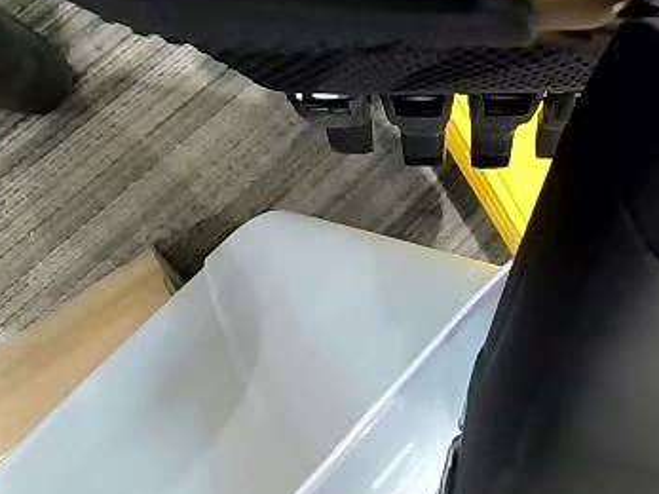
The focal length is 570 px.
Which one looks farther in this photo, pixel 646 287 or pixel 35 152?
pixel 35 152

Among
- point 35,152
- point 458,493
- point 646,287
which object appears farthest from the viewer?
point 35,152

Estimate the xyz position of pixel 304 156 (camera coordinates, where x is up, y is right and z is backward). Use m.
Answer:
(0.095, -0.023, -0.619)

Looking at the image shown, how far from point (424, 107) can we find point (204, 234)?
0.51 metres

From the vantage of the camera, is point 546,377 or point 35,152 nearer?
point 546,377

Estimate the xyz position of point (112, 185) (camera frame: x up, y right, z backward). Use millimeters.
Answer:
(59, -192, -589)

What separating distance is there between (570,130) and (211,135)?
565mm

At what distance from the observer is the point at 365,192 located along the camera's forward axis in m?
0.65

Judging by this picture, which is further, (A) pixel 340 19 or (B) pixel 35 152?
(B) pixel 35 152

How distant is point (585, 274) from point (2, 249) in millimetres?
619

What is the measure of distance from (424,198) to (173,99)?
28.4 cm

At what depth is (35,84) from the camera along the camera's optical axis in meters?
0.53

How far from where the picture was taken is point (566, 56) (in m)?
0.07

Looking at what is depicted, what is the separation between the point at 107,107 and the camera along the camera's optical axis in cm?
56.8

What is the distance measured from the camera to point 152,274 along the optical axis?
0.57m

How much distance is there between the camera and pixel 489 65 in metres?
0.08

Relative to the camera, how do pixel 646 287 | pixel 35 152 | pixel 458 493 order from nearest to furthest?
pixel 646 287
pixel 458 493
pixel 35 152

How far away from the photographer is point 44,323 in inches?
23.38

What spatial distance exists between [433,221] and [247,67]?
623 millimetres

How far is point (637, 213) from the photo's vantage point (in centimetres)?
4.3

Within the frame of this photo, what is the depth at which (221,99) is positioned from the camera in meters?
0.58

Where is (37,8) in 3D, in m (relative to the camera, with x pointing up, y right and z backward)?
(0.199, -0.235, -0.533)

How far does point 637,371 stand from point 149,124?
22.72 inches
